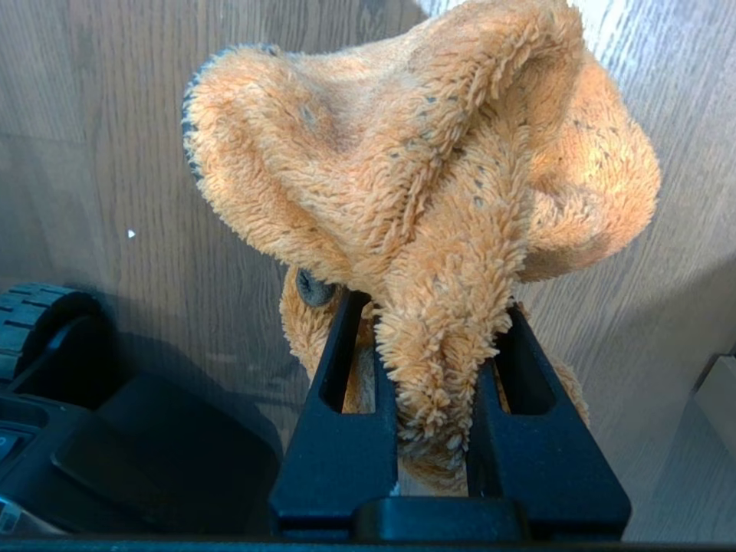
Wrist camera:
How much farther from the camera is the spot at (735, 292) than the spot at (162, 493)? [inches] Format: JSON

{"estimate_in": 3.1}

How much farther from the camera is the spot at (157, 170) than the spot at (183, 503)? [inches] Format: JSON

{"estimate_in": 2.4}

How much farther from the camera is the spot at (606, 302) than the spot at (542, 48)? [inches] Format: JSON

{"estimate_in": 14.8}

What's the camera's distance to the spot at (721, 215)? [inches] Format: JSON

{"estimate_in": 16.3}

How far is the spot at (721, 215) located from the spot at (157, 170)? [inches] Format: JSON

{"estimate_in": 19.6}

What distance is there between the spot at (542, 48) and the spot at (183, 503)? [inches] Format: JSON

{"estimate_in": 16.0}

